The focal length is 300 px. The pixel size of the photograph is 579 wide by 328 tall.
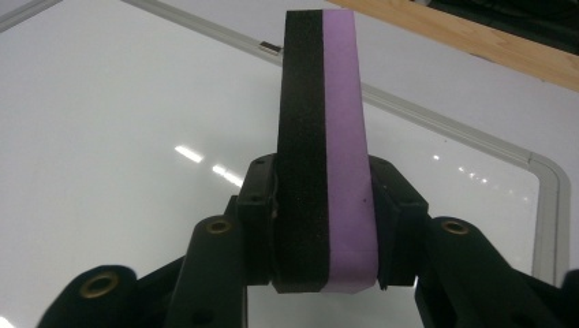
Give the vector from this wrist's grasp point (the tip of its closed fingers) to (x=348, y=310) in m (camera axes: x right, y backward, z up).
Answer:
(0.022, -0.038, -0.068)

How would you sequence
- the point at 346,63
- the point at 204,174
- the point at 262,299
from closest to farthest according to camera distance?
1. the point at 346,63
2. the point at 262,299
3. the point at 204,174

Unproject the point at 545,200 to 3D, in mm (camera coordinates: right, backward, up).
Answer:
(163, -188, -23)

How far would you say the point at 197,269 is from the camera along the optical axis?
0.057 metres

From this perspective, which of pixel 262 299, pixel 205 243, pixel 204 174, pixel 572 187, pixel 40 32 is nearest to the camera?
pixel 205 243

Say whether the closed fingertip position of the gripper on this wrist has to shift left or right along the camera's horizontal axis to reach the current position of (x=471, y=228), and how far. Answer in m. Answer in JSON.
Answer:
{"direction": "right", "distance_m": 0.034}

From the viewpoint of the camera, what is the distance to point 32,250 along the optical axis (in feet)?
0.518

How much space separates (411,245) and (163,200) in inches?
5.77

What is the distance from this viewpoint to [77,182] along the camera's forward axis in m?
0.180

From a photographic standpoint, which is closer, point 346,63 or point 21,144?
point 346,63

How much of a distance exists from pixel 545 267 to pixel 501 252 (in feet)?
0.072

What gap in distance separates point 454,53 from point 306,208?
27.5 cm

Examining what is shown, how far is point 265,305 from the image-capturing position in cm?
15.0

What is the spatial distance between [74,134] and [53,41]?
109 millimetres

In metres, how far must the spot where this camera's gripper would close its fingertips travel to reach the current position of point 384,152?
0.107

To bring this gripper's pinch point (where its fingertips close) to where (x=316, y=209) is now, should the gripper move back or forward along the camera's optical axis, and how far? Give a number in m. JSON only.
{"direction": "back", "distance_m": 0.024}

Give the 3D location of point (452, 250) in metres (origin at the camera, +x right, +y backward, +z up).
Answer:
(0.034, -0.062, -0.018)

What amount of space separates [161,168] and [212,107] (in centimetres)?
5.8

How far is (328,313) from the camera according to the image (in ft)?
0.490

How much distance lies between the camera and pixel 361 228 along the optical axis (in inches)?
3.35

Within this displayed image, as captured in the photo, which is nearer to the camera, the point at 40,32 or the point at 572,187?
the point at 572,187

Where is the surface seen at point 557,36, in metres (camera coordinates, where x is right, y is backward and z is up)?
(1.315, -1.446, 0.623)

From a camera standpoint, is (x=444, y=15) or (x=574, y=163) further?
(x=444, y=15)

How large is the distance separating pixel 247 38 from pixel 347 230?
0.722ft

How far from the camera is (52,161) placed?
0.186 metres

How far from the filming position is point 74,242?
161 millimetres

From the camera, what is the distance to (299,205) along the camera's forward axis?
89 mm
